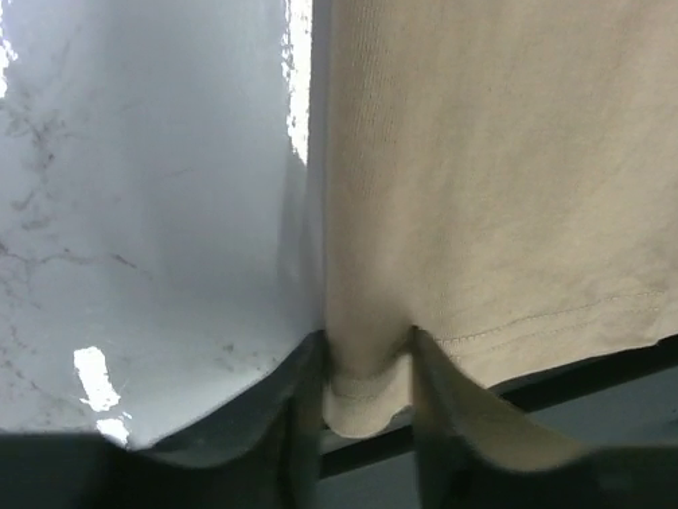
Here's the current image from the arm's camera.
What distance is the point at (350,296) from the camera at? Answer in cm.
13 cm.
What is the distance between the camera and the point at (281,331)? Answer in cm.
15 cm.
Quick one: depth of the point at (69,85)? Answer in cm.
10 cm.
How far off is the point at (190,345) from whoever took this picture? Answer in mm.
137 mm.
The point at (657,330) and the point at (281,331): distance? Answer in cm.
16 cm.
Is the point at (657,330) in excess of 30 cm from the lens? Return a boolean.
False
